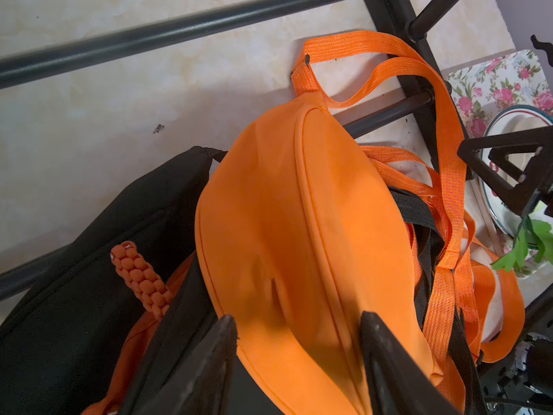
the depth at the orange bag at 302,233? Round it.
Around 4 inches.
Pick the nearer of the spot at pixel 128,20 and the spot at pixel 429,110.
The spot at pixel 128,20.
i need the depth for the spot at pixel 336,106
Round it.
Around 11 inches.
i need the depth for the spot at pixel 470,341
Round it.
Around 10 inches.
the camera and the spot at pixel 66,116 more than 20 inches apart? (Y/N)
N.
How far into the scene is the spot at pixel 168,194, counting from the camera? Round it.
Around 7 inches.
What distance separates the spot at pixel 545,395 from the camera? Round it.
Around 11 inches.
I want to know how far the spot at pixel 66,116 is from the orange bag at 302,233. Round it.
Around 11 inches.
